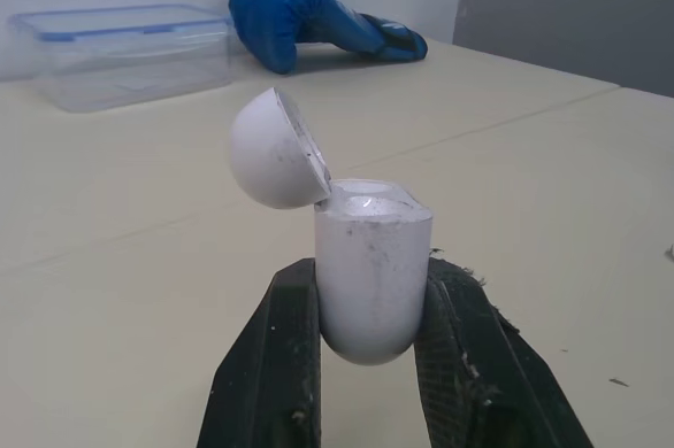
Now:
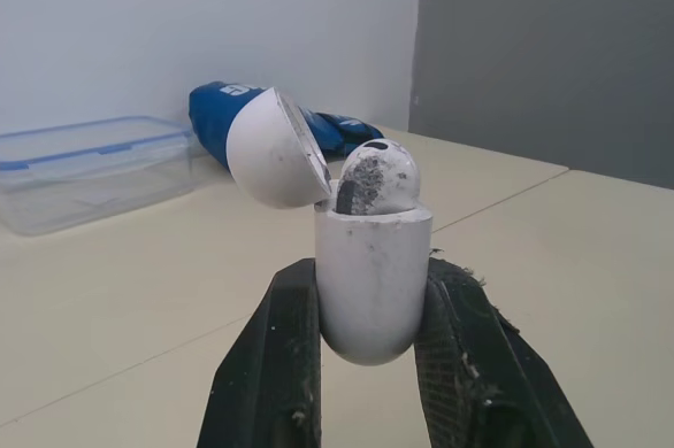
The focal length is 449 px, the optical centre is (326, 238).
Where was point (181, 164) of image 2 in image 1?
[220, 55]
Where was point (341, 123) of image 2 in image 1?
[383, 25]
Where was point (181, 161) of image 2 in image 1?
[220, 51]
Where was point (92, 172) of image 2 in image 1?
[134, 55]
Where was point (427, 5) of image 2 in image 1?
out of view
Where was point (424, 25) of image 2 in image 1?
out of view
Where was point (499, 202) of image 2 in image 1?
[539, 120]
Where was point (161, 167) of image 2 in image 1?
[201, 55]
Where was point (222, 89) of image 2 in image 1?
out of view
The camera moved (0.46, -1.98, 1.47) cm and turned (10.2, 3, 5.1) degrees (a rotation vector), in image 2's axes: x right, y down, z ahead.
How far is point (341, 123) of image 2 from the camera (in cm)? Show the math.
In image 1: (383, 25)
Lens distortion: small
Without the rotation = (383, 25) rotated by (-10.2, -3, -5.1) degrees = (342, 114)
Parallax in y = 114 - 123 = -9 px, too small to triangulate
Depth: about 64.2 cm
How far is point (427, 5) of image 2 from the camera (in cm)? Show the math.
In image 1: out of view, so can't triangulate
Depth: about 88.9 cm
